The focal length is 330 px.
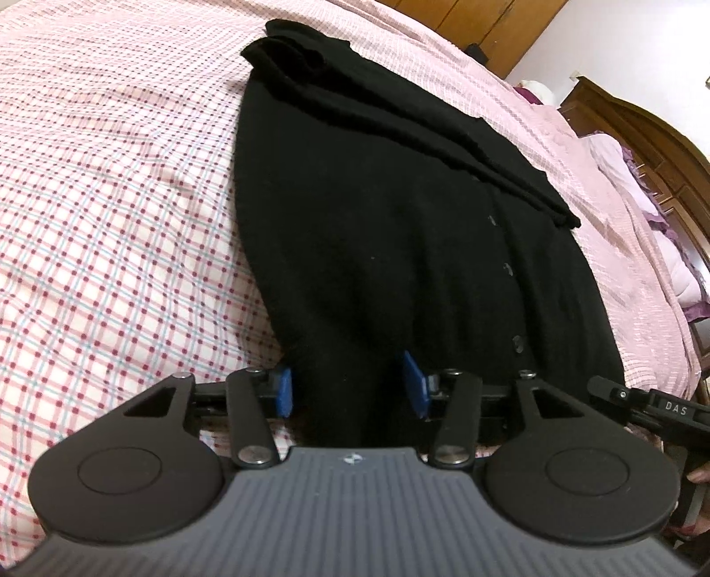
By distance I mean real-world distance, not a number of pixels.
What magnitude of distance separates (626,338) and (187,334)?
1.573 ft

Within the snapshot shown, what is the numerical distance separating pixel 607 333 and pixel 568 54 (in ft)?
9.441

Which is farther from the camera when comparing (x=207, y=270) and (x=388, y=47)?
(x=388, y=47)

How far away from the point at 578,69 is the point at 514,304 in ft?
9.049

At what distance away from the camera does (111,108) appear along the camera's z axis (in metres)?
0.136

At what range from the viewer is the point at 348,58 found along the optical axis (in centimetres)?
34.0

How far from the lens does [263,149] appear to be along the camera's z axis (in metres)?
0.171

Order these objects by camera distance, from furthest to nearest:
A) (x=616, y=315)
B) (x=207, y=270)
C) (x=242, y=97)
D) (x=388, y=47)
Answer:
(x=388, y=47), (x=616, y=315), (x=242, y=97), (x=207, y=270)

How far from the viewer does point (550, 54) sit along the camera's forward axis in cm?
201.2

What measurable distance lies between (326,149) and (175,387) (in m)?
0.171

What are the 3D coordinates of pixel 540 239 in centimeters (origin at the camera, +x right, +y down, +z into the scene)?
(18.9, -4.5, 30.4)

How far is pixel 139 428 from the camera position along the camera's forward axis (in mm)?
60

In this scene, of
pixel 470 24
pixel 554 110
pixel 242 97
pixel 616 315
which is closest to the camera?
pixel 242 97

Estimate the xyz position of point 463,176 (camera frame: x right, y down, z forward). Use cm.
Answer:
(9.8, -9.8, 28.4)

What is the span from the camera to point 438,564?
0.035m

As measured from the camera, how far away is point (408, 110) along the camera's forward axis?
0.988ft

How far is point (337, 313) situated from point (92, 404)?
0.110 metres

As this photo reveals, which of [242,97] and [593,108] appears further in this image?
[593,108]

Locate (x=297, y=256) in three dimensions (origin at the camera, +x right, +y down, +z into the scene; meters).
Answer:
(-0.027, -0.012, 0.150)

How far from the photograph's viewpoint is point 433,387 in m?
0.108

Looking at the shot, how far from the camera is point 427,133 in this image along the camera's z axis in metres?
0.296

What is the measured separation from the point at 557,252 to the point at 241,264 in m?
0.319
